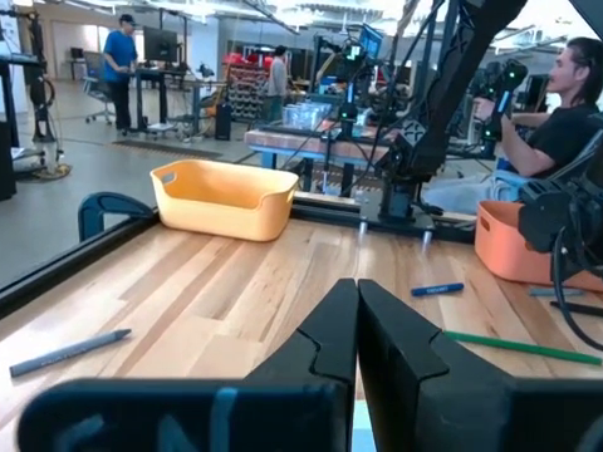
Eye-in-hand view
- camera proximity the point at column 325, row 273 vs the point at column 238, row 317: the point at column 238, row 317
- the point at column 5, row 28 to the point at column 263, row 212 depth separation: 297cm
- the point at column 529, row 387 depth value: 3cm
- the point at column 204, row 286 camera depth: 46cm
- estimated depth of the point at column 142, row 25: 437cm
- true distance the point at column 529, row 387 to the point at column 142, row 25: 511cm
